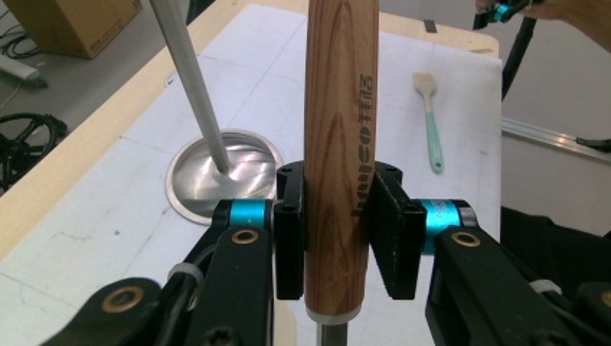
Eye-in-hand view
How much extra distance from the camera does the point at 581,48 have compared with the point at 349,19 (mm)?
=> 1534 mm
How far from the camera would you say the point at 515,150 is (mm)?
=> 1243 mm
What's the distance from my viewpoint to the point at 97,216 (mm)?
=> 364 mm
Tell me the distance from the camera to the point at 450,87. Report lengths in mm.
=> 505 mm
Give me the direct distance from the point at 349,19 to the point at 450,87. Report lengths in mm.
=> 490 mm
